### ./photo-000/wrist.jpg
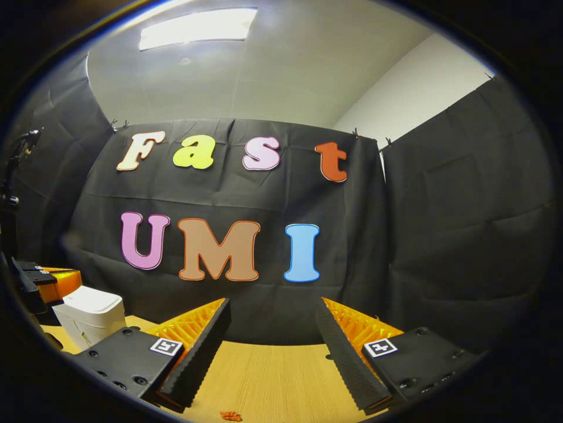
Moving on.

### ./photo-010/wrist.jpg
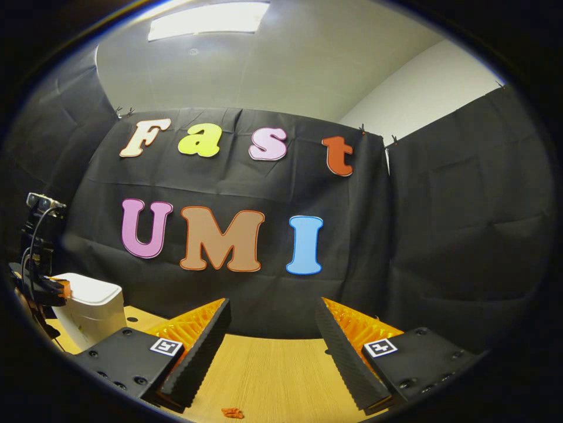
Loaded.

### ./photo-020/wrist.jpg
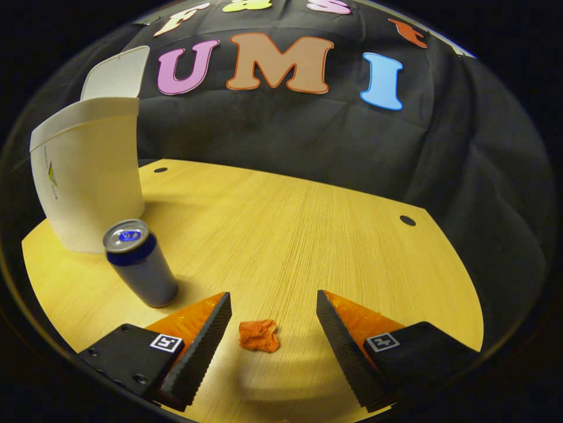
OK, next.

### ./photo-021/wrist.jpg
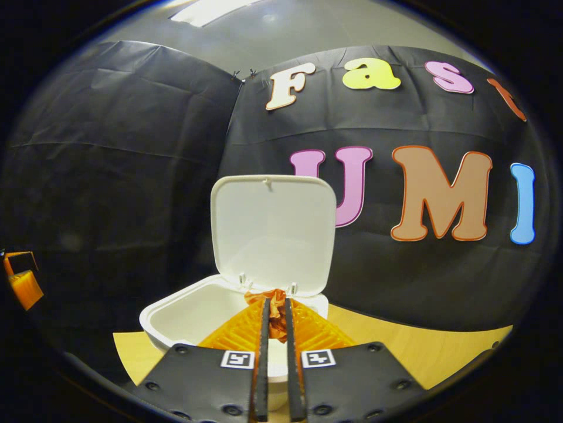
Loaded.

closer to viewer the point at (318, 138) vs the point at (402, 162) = point at (402, 162)
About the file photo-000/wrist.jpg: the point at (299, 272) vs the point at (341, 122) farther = point at (341, 122)
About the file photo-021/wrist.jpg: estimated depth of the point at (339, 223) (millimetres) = 650
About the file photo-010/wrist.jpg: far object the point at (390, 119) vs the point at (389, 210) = point at (390, 119)
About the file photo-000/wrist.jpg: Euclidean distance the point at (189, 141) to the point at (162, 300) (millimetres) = 964
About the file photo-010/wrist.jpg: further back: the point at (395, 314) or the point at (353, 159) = point at (353, 159)
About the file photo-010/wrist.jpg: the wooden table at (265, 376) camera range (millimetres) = 370
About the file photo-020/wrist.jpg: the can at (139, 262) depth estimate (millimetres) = 135
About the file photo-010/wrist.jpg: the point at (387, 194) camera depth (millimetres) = 990
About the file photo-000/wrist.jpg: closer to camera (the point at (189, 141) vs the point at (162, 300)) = point at (162, 300)
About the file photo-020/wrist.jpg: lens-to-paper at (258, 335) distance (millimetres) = 161
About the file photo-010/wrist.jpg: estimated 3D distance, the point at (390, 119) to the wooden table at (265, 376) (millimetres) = 2296
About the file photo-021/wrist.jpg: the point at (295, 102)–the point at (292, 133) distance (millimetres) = 177
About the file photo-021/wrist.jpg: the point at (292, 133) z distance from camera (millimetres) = 746
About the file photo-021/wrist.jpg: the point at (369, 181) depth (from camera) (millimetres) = 577
